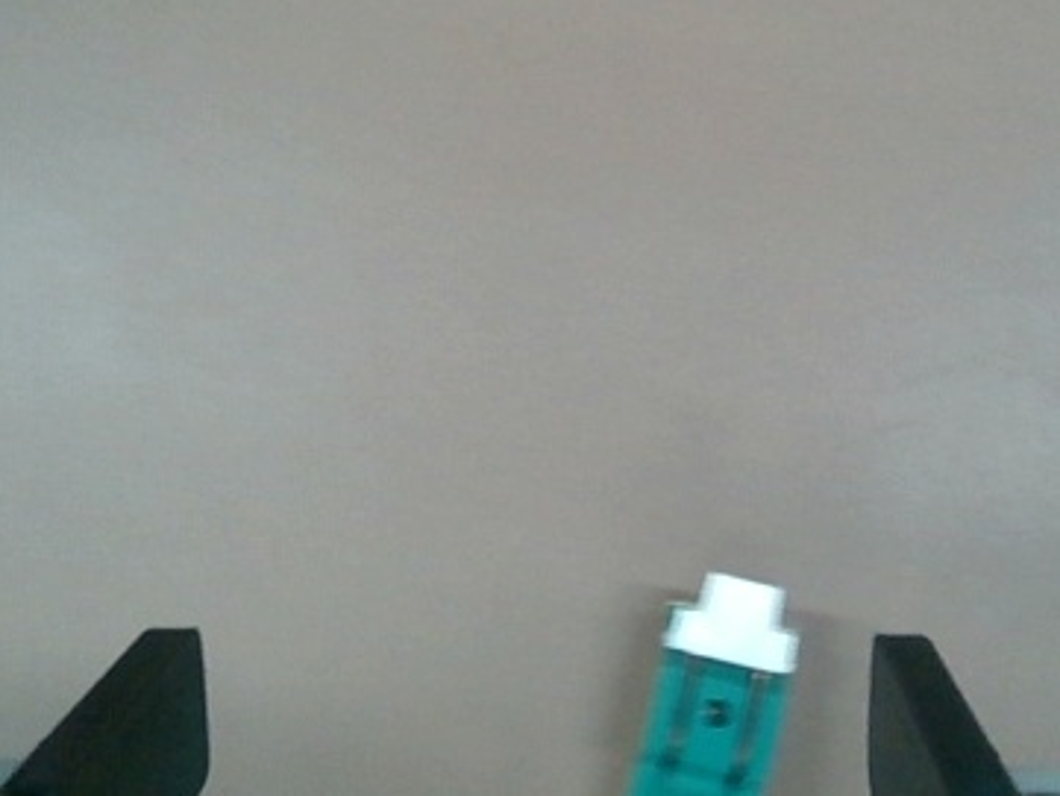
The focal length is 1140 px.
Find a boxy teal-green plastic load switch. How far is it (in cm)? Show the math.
Position in the image: (720, 703)
Edge pixels: (642, 763), (765, 790)
Span in the image = sqrt((765 - 642)^2 + (790 - 763)^2) = 126 px
Actual span ≈ 4.1 cm
Distance = focal length * actual span / span in the image = 1140 * 4.1 / 126 = 37.1 cm
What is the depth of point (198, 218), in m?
0.47
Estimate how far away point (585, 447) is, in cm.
43.8
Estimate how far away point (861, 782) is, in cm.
40.3
